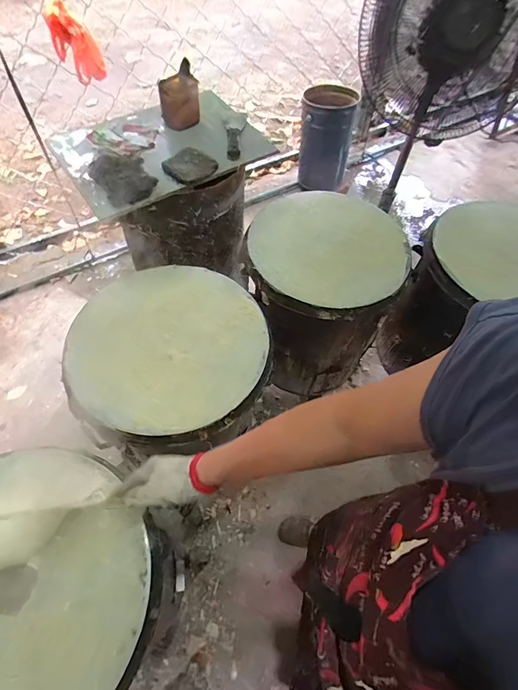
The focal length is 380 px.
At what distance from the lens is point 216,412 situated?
68.0cm

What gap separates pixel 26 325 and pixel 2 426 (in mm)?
487

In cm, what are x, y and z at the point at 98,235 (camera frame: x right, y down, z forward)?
(-86.3, -59.3, 202.8)

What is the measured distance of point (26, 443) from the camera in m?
1.509

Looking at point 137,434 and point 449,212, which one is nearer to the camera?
point 137,434

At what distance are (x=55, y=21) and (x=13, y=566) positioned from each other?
1966 mm

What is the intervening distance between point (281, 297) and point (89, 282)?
4.471ft

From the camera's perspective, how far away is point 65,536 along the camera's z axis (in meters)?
0.554

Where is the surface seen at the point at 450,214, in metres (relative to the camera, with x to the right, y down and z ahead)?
(0.503, -0.344, 0.988)

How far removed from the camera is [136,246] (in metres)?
1.077

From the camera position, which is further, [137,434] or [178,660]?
[178,660]

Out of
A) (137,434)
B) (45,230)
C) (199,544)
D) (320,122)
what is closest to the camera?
(137,434)

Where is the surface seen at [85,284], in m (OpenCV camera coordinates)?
(-0.858, -0.299, 1.862)

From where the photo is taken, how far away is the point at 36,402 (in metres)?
1.599

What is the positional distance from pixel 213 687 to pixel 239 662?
9.3cm

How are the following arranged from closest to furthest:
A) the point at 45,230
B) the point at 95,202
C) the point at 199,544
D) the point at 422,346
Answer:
the point at 95,202 → the point at 422,346 → the point at 199,544 → the point at 45,230

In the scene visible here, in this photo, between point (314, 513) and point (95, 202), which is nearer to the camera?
point (95, 202)

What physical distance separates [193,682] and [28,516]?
0.650 m

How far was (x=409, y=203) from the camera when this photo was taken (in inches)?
102.05

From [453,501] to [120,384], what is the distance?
1.860ft

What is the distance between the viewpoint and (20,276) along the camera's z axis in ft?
6.176

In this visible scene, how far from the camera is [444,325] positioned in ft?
3.287

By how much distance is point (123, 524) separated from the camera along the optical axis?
578 millimetres
